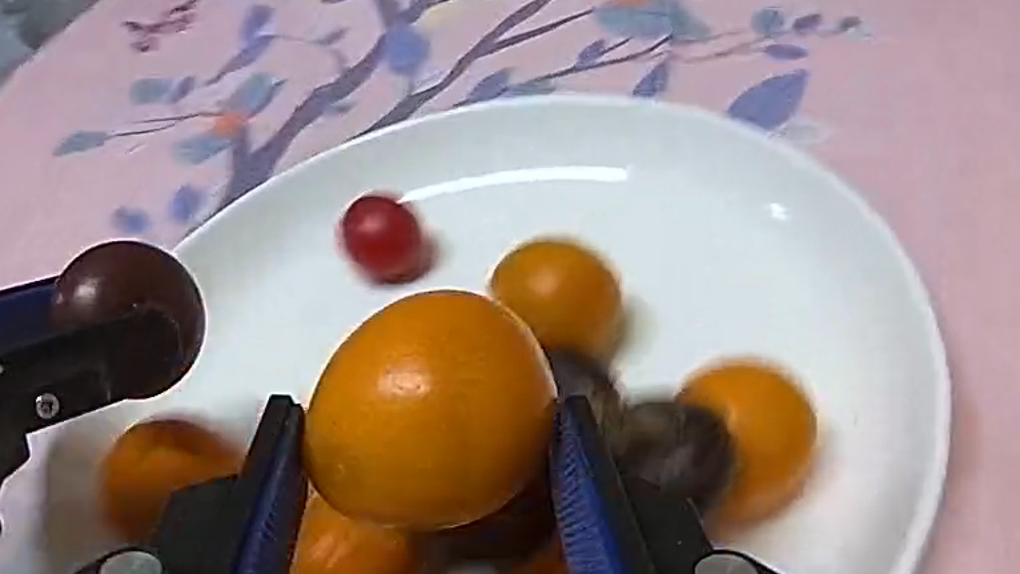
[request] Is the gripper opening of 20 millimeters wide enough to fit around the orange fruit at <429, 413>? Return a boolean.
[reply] false
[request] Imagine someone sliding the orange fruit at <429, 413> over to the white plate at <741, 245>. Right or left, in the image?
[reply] right
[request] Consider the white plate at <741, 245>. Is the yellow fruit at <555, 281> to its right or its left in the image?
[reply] left
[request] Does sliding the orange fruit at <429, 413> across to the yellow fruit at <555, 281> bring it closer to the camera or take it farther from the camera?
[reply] farther
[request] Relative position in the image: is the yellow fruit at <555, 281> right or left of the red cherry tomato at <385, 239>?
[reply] right
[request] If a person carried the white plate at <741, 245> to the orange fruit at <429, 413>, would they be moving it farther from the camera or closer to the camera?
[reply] closer
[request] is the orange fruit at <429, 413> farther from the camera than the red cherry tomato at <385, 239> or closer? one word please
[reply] closer
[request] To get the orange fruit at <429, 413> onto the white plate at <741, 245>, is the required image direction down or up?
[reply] up
